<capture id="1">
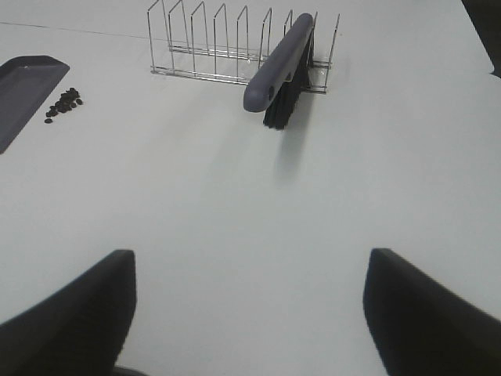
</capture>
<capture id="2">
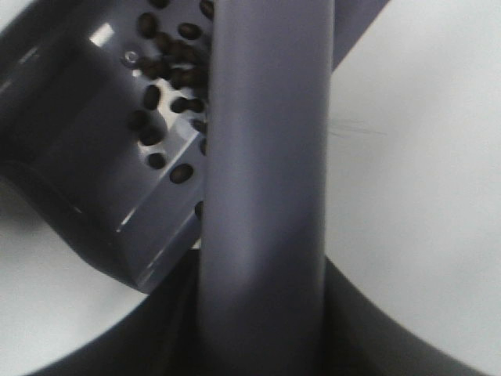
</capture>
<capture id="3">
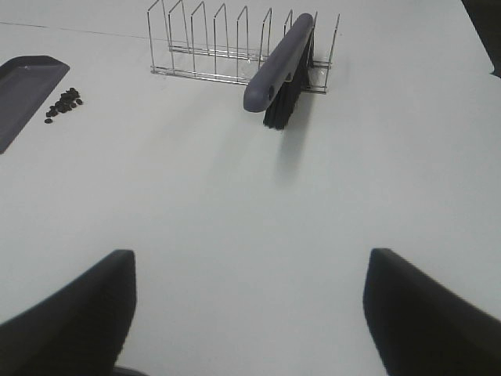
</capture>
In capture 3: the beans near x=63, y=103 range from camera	0.599 meters
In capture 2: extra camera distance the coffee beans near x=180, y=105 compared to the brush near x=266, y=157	0.091 meters
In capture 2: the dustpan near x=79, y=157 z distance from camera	0.188 meters
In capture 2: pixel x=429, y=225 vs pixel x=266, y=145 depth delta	0.102 meters
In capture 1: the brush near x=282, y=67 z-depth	0.454 meters
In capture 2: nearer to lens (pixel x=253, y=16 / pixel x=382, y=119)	Pixel x=253, y=16
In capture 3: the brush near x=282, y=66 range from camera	0.456 meters
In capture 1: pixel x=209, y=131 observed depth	0.568 meters
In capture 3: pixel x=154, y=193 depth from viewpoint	0.479 meters
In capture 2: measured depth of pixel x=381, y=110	0.193 meters
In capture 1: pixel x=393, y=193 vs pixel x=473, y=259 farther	Pixel x=393, y=193
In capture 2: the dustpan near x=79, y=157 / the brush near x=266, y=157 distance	0.126 meters
